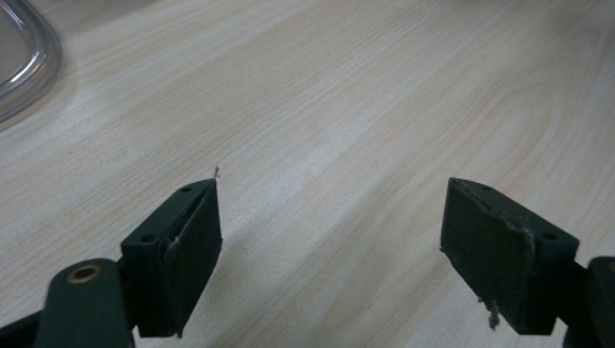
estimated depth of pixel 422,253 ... 4.8 in.
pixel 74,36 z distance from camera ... 6.1 in.
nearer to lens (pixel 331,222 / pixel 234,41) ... Pixel 331,222.
